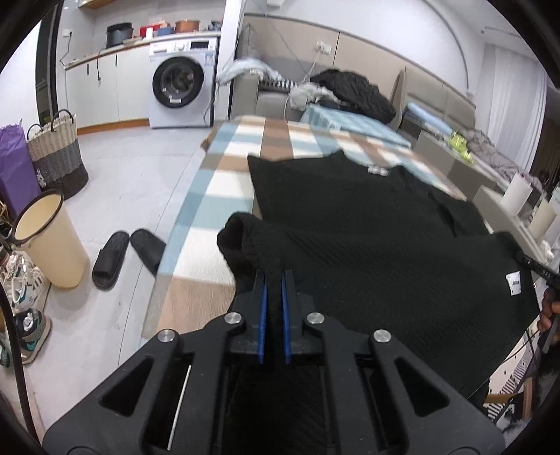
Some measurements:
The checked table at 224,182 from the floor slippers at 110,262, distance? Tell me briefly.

About 28.4 inches apart.

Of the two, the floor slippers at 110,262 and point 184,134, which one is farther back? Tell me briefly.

Point 184,134 is more distant.

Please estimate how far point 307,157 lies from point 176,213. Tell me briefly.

Approximately 32.7 inches.

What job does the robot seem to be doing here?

Handling or folding a dark garment

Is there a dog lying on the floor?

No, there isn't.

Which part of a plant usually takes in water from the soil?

The roots

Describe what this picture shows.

A gripper's view of a dark garment spread over a checked surface in a bright room, with a washing machine in the background and another gripper at the right edge.

